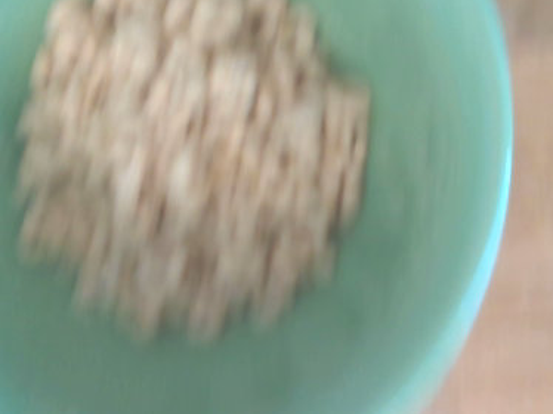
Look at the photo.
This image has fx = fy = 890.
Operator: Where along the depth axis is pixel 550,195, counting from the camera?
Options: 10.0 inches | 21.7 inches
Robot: 10.0 inches
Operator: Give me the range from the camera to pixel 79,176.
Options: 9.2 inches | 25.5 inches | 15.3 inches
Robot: 9.2 inches
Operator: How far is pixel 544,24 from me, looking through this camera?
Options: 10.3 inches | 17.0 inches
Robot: 10.3 inches
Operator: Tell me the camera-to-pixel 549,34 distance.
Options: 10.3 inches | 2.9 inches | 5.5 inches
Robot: 10.3 inches
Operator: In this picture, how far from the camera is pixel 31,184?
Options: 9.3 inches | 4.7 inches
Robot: 9.3 inches
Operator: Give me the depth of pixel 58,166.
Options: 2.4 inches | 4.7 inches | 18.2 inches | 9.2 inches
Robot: 9.2 inches
